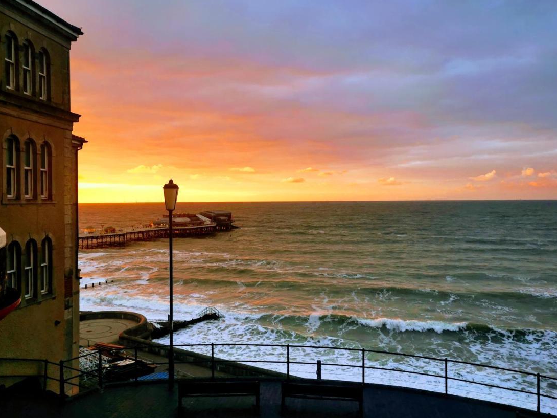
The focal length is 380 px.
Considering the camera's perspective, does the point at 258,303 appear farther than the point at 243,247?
No

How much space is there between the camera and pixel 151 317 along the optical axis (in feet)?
103

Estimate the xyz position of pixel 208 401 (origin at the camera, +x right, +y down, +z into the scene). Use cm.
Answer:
(-161, 443, 891)

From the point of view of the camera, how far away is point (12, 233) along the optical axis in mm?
10618

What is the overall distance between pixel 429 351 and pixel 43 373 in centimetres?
2026

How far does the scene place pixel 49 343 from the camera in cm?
1207

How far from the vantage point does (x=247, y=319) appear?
1173 inches

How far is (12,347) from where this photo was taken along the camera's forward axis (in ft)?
34.9

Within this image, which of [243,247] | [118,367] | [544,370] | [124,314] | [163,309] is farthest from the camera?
[243,247]

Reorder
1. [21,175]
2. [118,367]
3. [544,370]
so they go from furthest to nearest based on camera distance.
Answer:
[544,370] → [118,367] → [21,175]

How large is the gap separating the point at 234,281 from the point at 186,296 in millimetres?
7764

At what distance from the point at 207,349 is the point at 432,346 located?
46.6ft

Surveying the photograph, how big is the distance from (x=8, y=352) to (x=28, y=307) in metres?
1.28

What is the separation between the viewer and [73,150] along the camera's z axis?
14.4 meters

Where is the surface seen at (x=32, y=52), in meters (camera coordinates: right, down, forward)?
(-7.40, -4.69, 11.31)

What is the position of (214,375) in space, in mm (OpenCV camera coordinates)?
(-3121, 8116, 18889)

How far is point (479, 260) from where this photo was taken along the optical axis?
57073 millimetres

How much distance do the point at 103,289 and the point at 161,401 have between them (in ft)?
119

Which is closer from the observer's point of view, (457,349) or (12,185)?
(12,185)

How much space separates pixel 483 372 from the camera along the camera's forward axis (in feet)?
65.1

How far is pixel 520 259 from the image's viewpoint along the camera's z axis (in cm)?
5804

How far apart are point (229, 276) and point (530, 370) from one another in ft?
109

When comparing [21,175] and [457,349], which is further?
[457,349]
